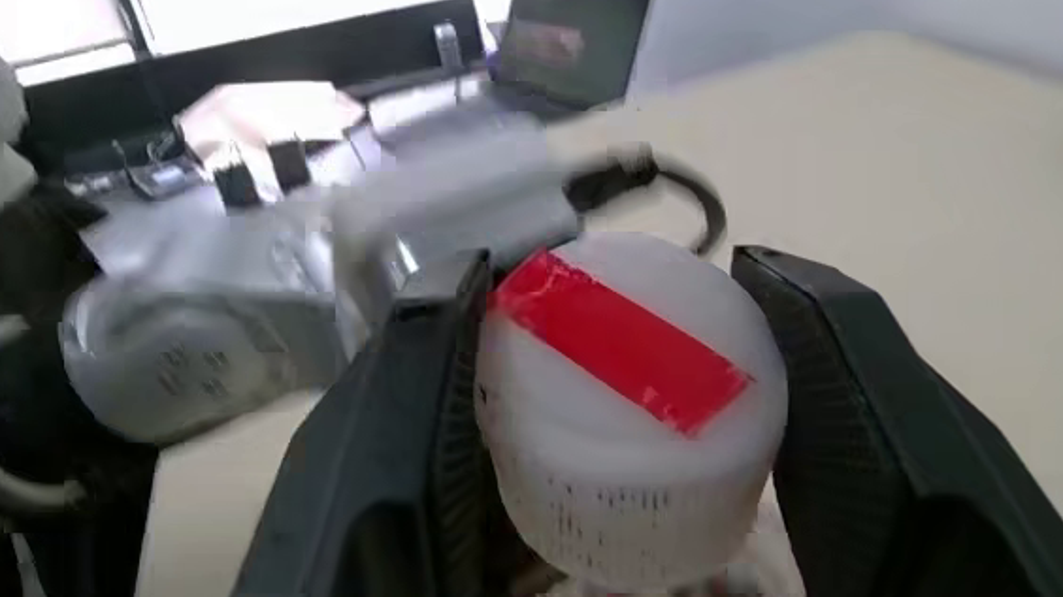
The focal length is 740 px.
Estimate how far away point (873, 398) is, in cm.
6.4
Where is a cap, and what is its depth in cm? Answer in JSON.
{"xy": [621, 411], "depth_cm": 7.6}
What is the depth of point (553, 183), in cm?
14.0
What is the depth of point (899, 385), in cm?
6.5
